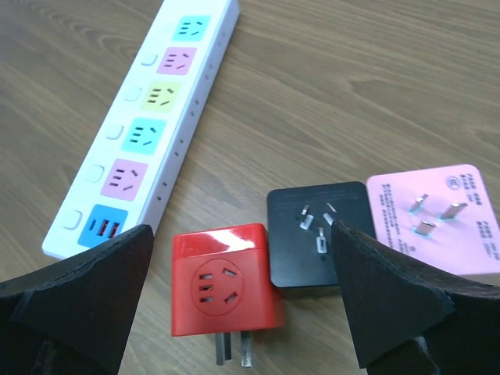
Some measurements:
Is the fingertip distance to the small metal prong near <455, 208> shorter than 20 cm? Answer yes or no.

Yes.

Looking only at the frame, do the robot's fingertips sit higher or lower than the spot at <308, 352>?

The robot's fingertips are higher in the frame.

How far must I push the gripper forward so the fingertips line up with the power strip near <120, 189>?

About 7.9 cm.

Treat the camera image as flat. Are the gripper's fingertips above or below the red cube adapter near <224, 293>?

In the camera image, the gripper's fingertips are above the red cube adapter near <224, 293>.

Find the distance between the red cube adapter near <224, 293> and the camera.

Roughly 17.0 cm from the viewpoint.

